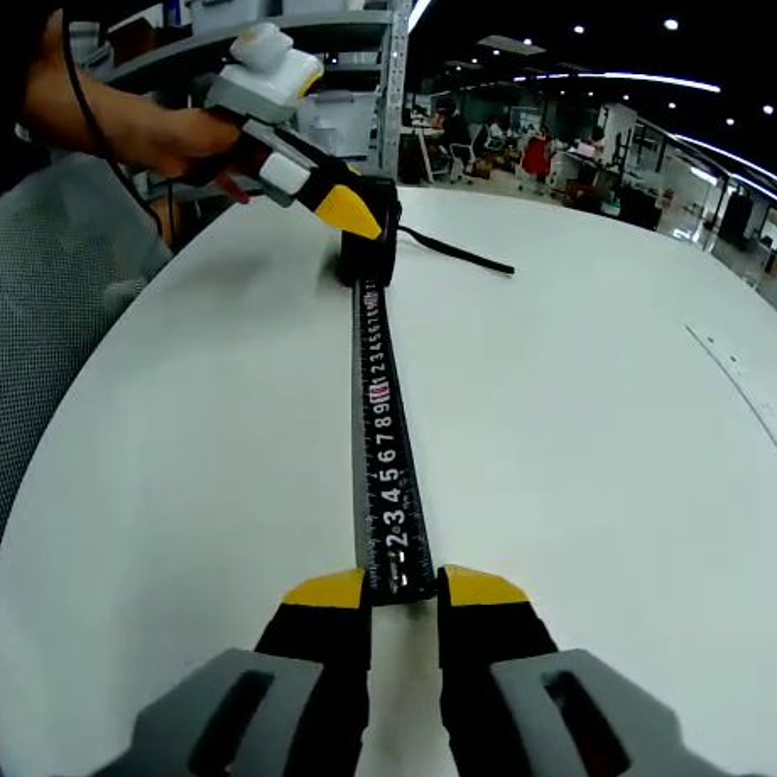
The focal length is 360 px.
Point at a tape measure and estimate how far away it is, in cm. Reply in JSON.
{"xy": [401, 570], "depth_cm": 11.7}
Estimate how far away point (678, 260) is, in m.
0.531
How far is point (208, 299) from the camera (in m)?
0.267
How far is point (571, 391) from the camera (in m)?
0.213
